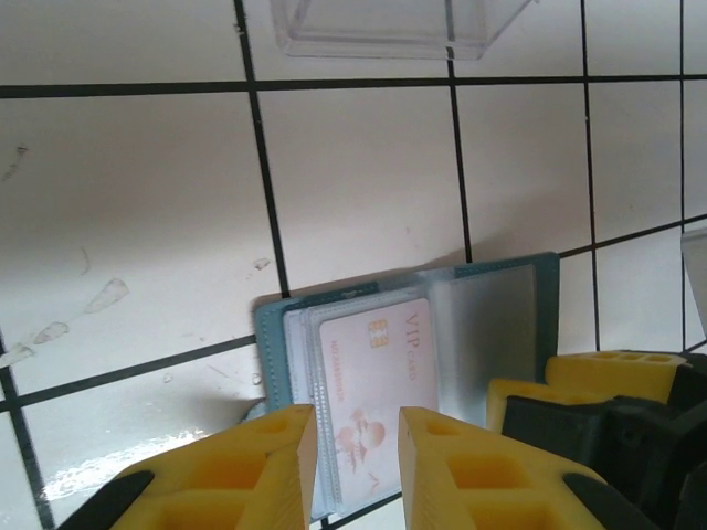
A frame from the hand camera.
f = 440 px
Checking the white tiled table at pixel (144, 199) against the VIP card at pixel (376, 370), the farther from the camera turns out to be the VIP card.
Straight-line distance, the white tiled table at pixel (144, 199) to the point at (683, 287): fourteen inches.
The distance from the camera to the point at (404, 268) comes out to eight inches.
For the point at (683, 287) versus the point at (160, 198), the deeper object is the point at (683, 287).
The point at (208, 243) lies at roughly seven inches from the camera.
